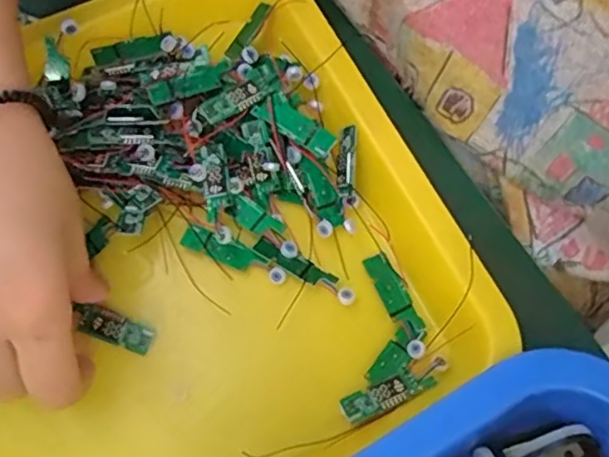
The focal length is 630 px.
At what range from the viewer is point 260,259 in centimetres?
29.9

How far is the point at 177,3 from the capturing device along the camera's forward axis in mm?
324

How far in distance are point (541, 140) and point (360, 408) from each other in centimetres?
14.3

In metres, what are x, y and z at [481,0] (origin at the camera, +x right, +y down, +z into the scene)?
(0.071, -0.092, 0.254)

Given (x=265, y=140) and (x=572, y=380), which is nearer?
(x=572, y=380)

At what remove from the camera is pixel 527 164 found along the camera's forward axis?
0.982 feet

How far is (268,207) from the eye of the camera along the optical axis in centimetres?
30.8

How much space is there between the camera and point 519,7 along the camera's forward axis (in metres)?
0.25

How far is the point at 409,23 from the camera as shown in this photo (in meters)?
0.28

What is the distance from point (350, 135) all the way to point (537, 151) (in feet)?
0.28

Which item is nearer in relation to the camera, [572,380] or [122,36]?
[572,380]

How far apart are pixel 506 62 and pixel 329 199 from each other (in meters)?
0.10

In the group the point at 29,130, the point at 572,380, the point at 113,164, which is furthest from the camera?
the point at 113,164

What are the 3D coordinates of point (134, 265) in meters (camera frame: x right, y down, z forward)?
(-0.081, 0.018, 0.300)

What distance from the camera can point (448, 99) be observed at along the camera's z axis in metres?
0.30

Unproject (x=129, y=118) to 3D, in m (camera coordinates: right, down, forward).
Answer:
(-0.084, -0.053, 0.302)

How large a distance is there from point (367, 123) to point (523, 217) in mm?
101

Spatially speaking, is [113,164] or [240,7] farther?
[240,7]

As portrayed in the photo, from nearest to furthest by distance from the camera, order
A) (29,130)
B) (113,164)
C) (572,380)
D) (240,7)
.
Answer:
1. (29,130)
2. (572,380)
3. (113,164)
4. (240,7)

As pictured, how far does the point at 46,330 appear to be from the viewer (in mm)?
220

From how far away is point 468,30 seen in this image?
0.876 ft

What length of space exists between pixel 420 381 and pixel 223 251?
108 mm

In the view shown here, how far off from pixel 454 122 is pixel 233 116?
0.352 feet
